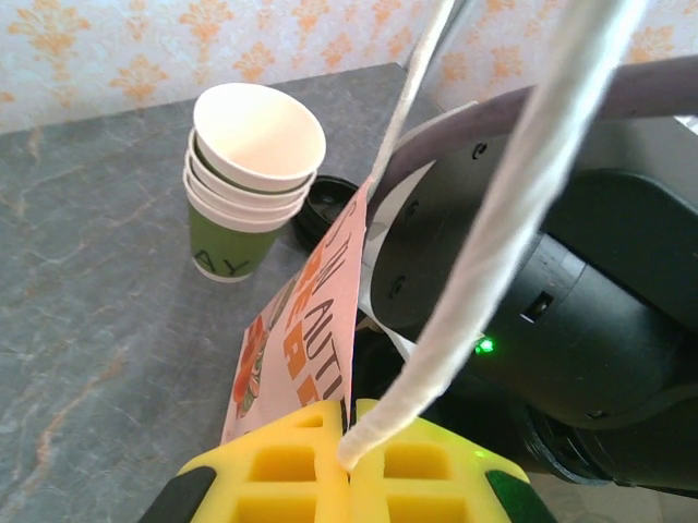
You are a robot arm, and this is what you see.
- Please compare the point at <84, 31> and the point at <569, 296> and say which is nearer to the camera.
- The point at <569, 296>
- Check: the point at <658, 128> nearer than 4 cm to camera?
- No
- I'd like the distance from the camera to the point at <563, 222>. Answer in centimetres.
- Approximately 7.4 cm
